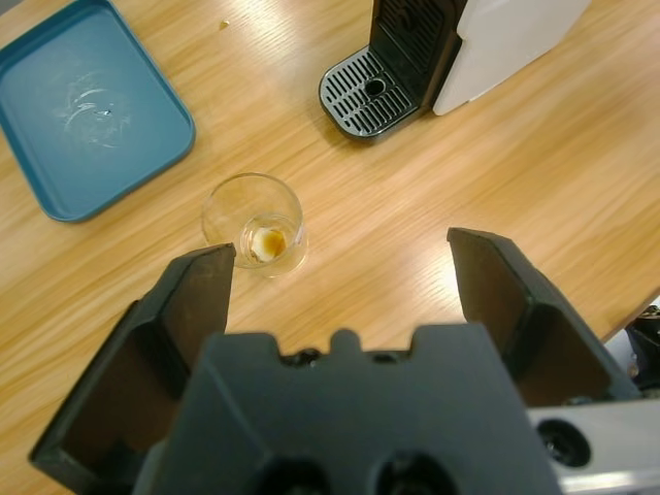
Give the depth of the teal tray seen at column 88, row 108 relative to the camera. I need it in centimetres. 31.5 centimetres.
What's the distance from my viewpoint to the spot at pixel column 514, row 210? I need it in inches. 12.0 inches.
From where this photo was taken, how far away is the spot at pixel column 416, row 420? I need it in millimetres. 44 millimetres.
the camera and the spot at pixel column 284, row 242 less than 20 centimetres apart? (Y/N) N.
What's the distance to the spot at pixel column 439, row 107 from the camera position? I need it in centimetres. 29.7 centimetres.
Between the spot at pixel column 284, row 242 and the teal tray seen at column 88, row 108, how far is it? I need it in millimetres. 254 millimetres.
